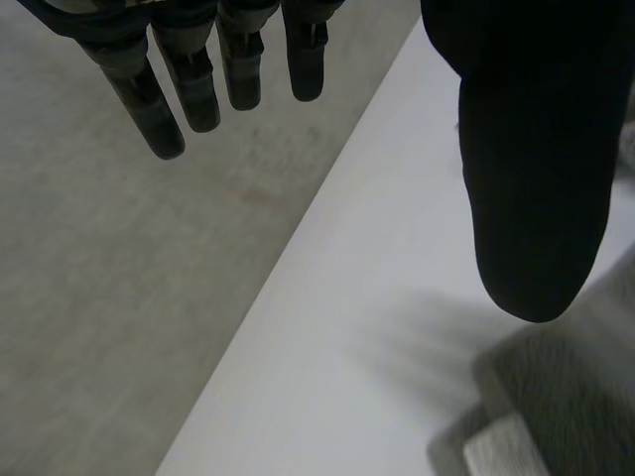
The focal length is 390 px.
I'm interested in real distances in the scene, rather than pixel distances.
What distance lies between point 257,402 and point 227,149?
442 millimetres

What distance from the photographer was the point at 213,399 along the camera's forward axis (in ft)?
2.153

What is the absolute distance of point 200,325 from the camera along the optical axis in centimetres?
70.9

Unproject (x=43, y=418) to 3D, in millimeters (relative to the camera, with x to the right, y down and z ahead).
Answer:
(-435, 281, 609)

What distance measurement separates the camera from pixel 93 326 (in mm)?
635

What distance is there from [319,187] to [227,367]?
388 mm

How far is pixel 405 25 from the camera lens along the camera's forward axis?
882 mm

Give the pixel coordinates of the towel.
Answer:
[557, 398]

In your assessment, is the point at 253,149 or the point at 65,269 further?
the point at 253,149

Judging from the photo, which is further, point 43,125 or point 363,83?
point 363,83

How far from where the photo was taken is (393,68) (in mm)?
848

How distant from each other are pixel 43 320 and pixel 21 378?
0.091 meters

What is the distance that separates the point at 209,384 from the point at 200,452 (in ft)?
0.428

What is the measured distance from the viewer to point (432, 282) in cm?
41.2

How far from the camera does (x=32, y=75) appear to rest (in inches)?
23.21

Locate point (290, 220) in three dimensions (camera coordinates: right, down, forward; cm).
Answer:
(-5.6, -4.1, 77.8)

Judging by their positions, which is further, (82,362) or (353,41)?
(353,41)

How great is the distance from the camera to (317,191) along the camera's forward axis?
2.622 feet
